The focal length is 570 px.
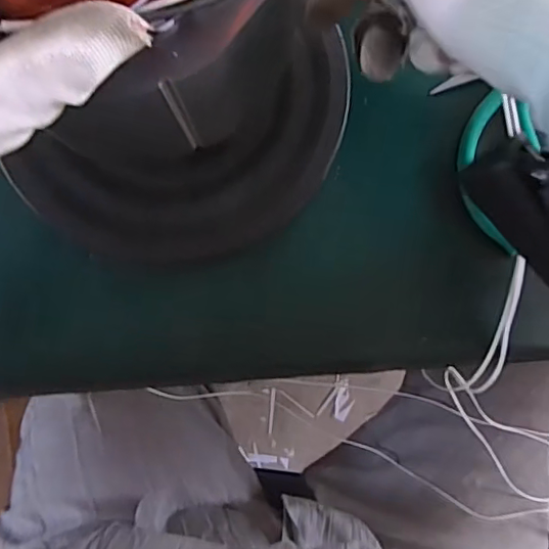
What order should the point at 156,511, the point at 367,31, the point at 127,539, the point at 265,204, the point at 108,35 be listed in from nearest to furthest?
1. the point at 108,35
2. the point at 367,31
3. the point at 265,204
4. the point at 127,539
5. the point at 156,511

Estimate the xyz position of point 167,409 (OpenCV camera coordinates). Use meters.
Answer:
(-0.095, 0.120, 0.524)

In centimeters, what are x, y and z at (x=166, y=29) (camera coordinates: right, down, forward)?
(-4.0, -9.2, 21.3)

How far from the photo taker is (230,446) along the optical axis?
21.97 inches

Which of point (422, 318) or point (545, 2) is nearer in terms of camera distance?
point (545, 2)

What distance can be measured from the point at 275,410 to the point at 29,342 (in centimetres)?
78.1

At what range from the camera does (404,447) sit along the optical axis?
512 millimetres

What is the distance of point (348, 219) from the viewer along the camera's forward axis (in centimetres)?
33.6

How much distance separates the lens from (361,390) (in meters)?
1.05

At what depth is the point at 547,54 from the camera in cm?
18.6

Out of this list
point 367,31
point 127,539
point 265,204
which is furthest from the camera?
point 127,539

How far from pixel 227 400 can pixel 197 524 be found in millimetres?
601

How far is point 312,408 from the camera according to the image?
1.06 m

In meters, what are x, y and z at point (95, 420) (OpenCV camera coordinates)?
(-0.153, 0.125, 0.506)

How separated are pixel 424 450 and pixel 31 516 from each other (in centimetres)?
33.6

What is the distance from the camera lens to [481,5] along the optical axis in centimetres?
19.1

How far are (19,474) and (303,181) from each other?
0.39 m

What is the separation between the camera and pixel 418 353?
322mm

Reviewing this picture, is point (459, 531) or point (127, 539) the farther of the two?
point (459, 531)

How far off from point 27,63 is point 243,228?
0.16 metres

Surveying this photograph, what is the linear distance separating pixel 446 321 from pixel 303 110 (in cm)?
14.2

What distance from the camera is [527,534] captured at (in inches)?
18.57

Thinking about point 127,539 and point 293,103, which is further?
point 127,539
